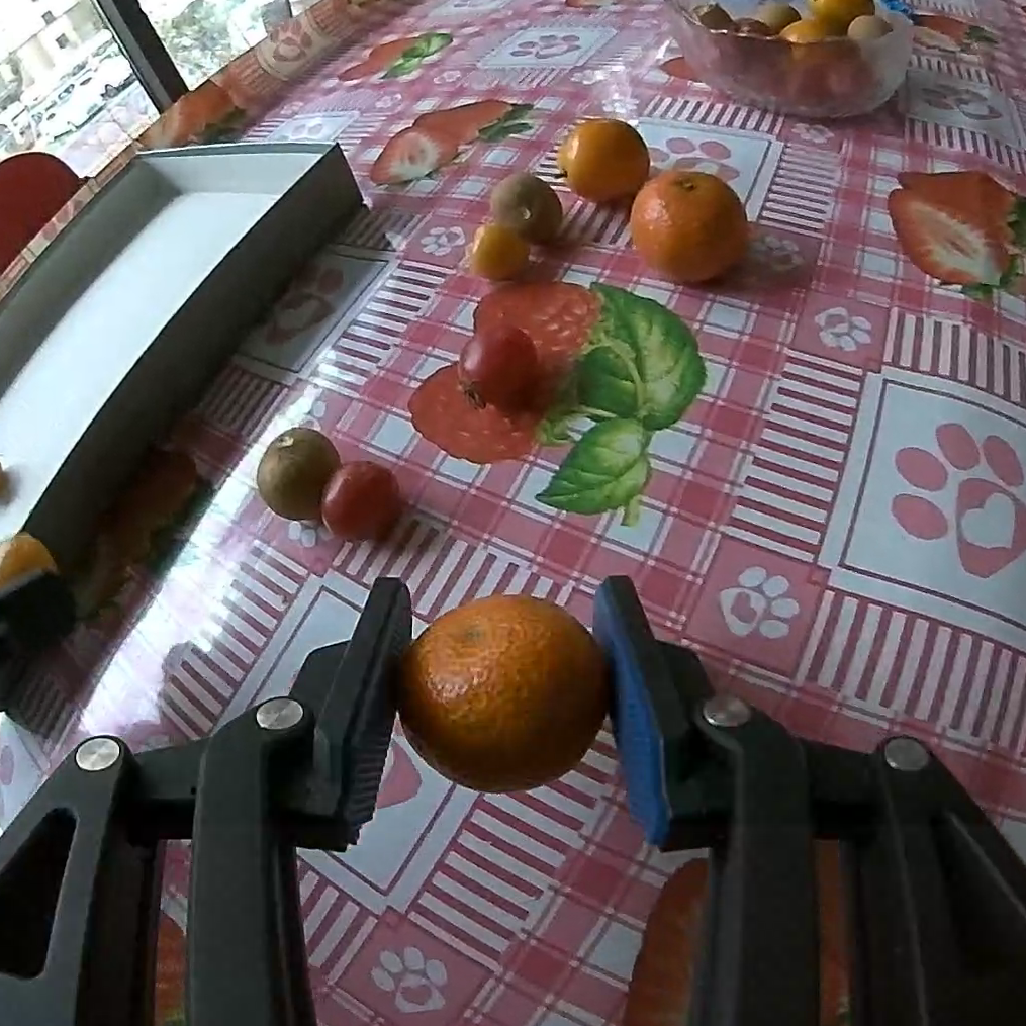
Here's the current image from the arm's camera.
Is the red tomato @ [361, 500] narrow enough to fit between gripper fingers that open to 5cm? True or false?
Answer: True
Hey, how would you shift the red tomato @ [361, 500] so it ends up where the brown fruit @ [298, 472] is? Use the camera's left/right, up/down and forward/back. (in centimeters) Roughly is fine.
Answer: left by 2, up by 1, forward by 0
